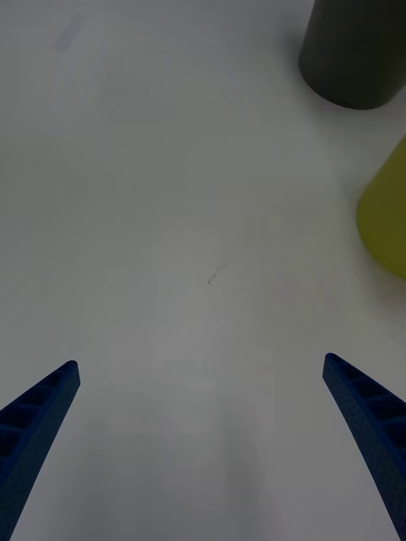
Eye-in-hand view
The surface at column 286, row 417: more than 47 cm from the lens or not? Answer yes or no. no
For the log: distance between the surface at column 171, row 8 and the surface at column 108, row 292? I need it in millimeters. 482 mm
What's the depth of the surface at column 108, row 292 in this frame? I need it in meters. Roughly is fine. 0.33 m
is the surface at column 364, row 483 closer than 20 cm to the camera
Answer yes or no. no
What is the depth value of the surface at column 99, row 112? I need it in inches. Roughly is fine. 17 in
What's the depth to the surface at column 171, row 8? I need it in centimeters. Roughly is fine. 52 cm
